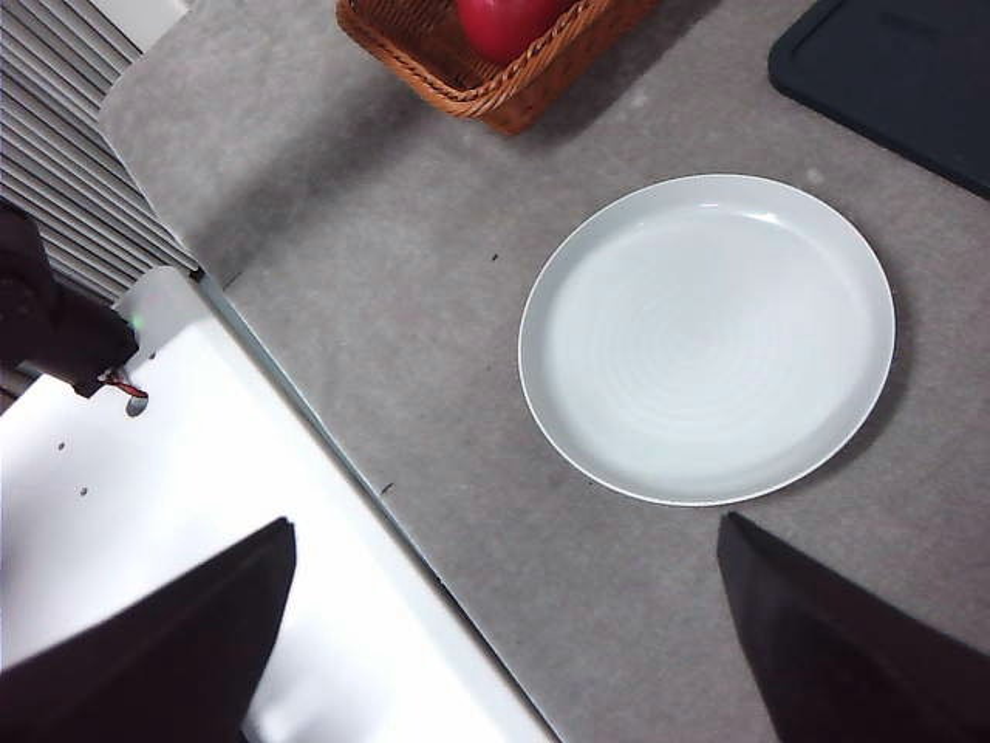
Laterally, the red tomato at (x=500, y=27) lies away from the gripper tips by 0.4 centimetres left.
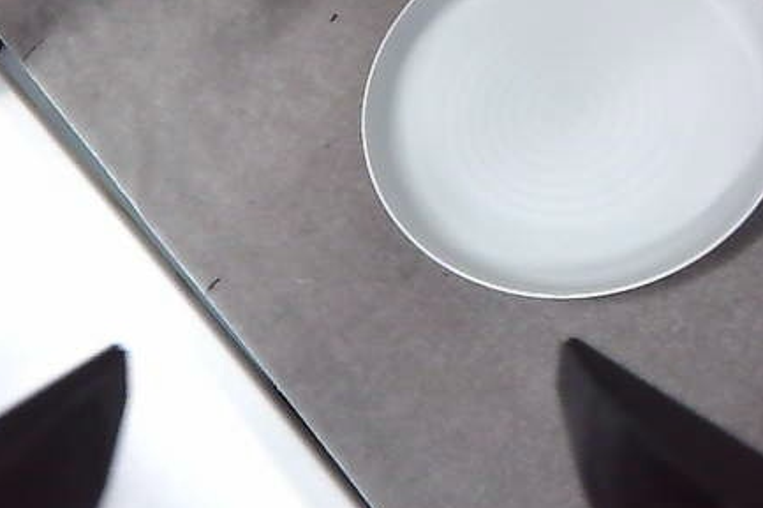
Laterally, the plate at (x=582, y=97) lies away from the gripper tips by 10.9 centimetres right.
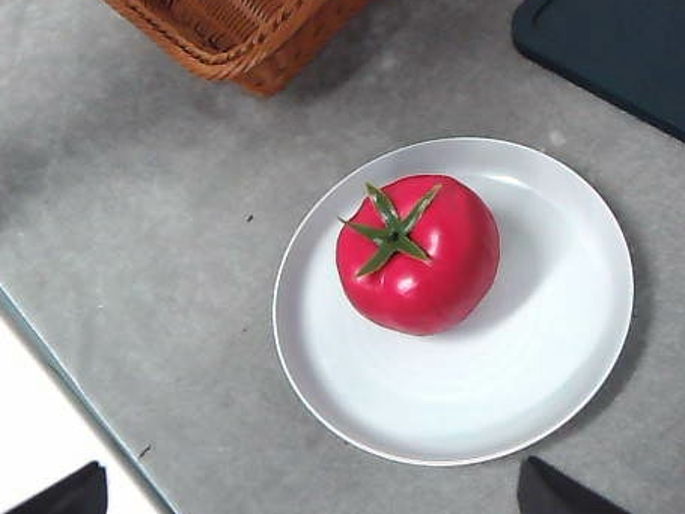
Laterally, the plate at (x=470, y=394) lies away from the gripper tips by 7.9 centimetres right.
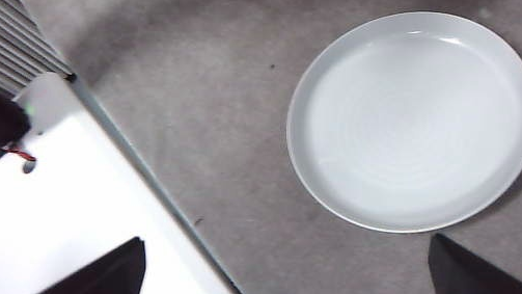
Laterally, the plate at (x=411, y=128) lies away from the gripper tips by 9.7 centimetres right.
